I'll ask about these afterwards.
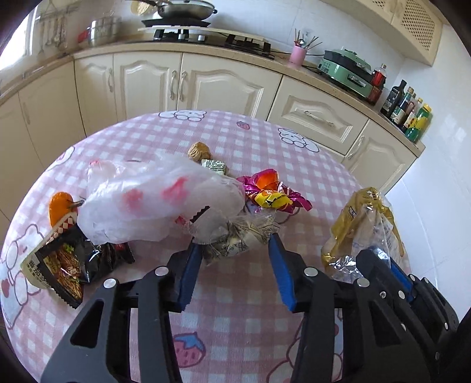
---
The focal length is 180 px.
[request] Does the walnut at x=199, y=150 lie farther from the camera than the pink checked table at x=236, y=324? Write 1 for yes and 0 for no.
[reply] 1
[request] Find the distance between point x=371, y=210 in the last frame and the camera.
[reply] 108 millimeters
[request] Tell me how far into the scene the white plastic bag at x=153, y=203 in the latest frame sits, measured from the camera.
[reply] 83 millimeters
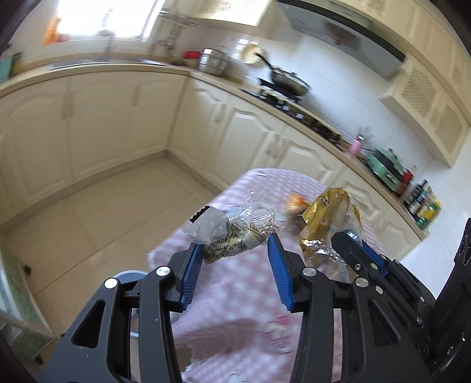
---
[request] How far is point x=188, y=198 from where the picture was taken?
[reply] 1297 millimeters
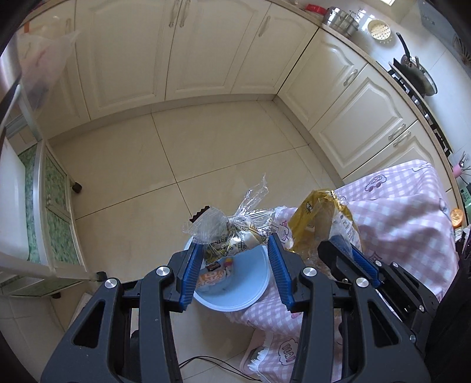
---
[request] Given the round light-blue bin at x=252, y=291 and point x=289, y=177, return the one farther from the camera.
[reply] point x=289, y=177
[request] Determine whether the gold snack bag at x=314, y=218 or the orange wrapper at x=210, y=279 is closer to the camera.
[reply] the gold snack bag
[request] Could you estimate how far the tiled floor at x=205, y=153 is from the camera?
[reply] 905 millimeters
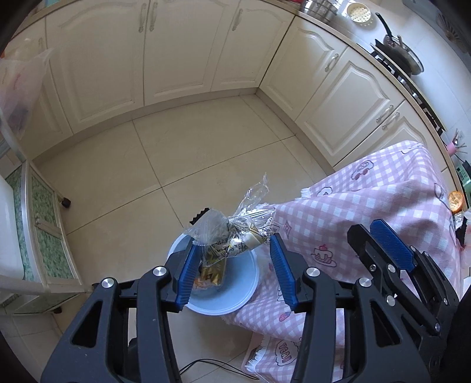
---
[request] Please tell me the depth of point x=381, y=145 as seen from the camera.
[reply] 724 millimeters
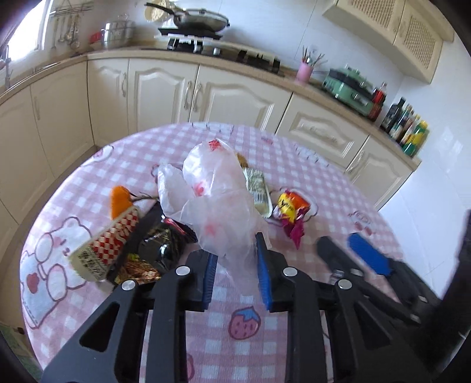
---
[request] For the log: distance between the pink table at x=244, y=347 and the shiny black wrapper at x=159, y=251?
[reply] 108 millimeters
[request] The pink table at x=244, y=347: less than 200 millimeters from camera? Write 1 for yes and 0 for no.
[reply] 1
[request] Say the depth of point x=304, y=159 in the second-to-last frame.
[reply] 1130 millimeters
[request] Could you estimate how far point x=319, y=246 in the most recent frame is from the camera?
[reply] 135 millimeters
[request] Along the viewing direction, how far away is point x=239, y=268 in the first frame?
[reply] 143 millimeters
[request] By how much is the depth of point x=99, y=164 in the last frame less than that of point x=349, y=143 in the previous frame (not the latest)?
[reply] 705 millimeters
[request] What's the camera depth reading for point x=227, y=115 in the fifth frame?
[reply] 767 millimeters
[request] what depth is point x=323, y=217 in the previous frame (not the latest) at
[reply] 251 millimeters
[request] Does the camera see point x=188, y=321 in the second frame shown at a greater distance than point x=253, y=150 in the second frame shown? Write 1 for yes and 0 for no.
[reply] 0
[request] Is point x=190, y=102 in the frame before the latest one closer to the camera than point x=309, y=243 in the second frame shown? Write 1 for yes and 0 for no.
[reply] 0
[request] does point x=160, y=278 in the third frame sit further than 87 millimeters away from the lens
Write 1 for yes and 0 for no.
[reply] 0
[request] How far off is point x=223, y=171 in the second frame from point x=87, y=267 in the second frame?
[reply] 1079 millimeters
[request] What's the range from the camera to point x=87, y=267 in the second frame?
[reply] 624 millimeters
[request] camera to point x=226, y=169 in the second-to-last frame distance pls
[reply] 912 millimeters
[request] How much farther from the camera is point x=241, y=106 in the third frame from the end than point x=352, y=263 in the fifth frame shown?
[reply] 1068 millimeters
